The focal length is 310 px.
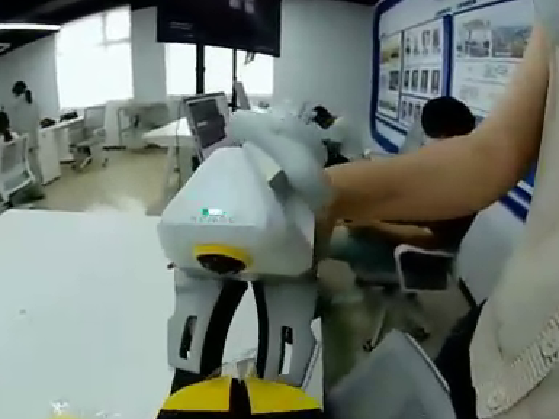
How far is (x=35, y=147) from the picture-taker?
2733 mm

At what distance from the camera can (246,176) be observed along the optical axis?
0.431 feet

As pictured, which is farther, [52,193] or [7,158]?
[52,193]

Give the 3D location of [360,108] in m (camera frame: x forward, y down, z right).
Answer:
(4.491, -1.575, 1.285)

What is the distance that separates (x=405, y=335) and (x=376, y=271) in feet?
3.170

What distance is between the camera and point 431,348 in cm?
142.9

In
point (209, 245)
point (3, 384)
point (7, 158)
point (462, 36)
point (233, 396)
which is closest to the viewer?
point (233, 396)

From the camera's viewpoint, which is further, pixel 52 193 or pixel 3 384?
pixel 52 193

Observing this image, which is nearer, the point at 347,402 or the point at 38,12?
the point at 347,402

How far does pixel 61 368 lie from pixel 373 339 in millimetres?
1478

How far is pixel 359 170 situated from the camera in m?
0.245

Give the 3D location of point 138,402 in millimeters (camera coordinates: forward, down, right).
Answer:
(344, 277, -196)

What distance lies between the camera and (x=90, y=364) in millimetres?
385

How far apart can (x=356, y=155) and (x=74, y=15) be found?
5.159 m

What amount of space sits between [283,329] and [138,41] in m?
5.519

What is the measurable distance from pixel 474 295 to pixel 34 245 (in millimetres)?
2387

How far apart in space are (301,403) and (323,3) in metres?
4.955

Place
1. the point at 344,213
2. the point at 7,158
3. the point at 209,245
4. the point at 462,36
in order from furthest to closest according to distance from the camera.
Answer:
the point at 7,158 → the point at 462,36 → the point at 344,213 → the point at 209,245

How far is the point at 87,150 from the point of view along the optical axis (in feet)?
13.318

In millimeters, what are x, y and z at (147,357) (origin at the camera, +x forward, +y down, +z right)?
(425, 240, -210)

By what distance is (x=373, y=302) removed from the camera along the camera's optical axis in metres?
1.774

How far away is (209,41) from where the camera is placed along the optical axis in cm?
80.1

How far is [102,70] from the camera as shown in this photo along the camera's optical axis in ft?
14.222
